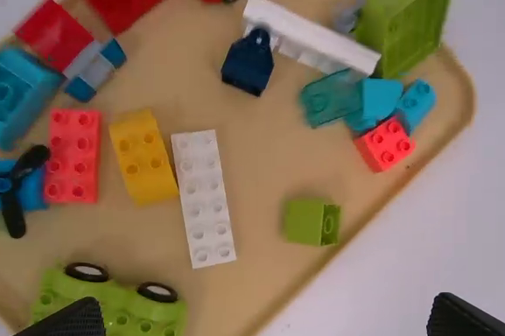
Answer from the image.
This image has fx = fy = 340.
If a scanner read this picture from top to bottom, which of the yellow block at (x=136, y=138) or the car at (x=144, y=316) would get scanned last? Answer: The car
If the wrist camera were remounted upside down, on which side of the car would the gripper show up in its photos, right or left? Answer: Left
